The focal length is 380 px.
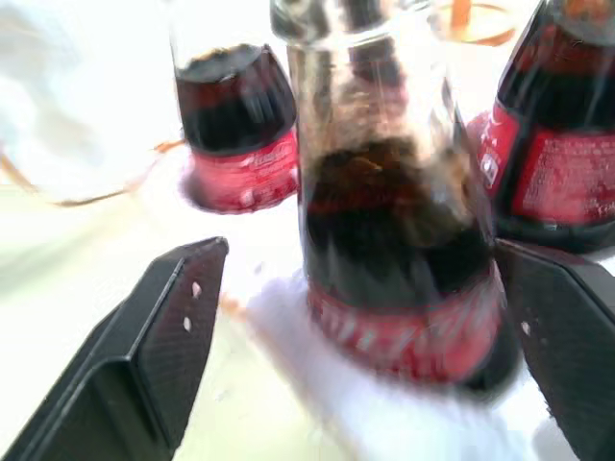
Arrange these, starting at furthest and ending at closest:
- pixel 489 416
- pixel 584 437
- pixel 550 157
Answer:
pixel 550 157 > pixel 489 416 > pixel 584 437

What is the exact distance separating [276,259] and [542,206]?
0.094 metres

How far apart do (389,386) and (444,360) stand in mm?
17

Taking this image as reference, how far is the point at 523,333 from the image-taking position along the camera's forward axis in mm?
83

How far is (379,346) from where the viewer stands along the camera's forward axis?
3.51 inches

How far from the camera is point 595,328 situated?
6.2 cm

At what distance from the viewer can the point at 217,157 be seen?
0.471 feet

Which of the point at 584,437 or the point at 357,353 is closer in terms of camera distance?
the point at 584,437

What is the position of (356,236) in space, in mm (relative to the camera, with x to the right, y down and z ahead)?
(11, 1, 81)

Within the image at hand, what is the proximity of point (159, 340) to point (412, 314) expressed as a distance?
5.1cm

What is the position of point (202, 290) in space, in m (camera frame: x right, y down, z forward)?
(-0.022, 0.013, 0.082)

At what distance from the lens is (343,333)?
0.314 feet

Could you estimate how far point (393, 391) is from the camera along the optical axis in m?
0.097

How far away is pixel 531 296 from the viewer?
0.263 feet

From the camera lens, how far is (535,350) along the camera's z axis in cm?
7.9

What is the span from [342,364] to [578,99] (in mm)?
103

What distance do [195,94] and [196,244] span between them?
2.78 inches

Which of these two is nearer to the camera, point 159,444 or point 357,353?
point 159,444

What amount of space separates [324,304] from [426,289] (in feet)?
0.083

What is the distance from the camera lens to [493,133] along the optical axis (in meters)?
0.131

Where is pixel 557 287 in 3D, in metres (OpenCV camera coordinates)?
(0.049, 0.011, 0.072)

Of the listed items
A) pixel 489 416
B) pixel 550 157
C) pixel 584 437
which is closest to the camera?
pixel 584 437

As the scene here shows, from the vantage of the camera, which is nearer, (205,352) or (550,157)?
(205,352)
